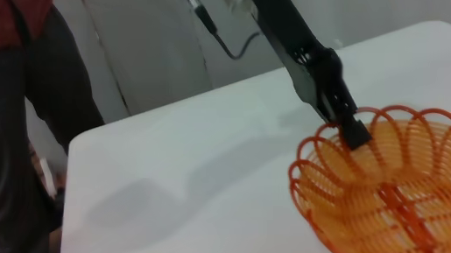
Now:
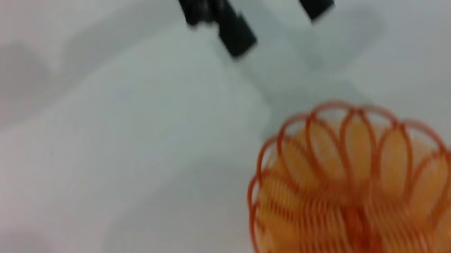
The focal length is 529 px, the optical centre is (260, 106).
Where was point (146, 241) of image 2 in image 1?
out of view
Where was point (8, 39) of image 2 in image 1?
[108, 179]
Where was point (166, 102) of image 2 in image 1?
[246, 221]
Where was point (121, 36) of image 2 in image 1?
[204, 169]
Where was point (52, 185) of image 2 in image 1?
out of view
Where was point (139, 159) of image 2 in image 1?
out of view
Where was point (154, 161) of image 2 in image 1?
out of view
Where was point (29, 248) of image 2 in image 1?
out of view
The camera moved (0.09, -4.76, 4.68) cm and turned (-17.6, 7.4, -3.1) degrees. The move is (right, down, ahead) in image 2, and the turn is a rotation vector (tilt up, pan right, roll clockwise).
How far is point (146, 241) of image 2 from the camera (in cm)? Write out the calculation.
In image 1: out of view, so can't triangulate
Depth ≈ 37.5 cm
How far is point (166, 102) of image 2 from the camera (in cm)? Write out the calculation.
In image 1: (246, 221)
Lens distortion: small
Corrected for the turn = (246, 221) rotated by (17.6, -7.4, 3.1) degrees = (176, 54)
Disparity in y = 54 - 102 = -48 px
Pixels from centre = 54 - 106 = -52 px
Depth = (focal length × move down - pixels from centre × move ahead) / disparity = (529 × (-4.76) - (-52) × 4.68) / (-48) = (-2518.04 - (-243.36)) / (-48) = -2274.68 / (-48) = 47.4 cm
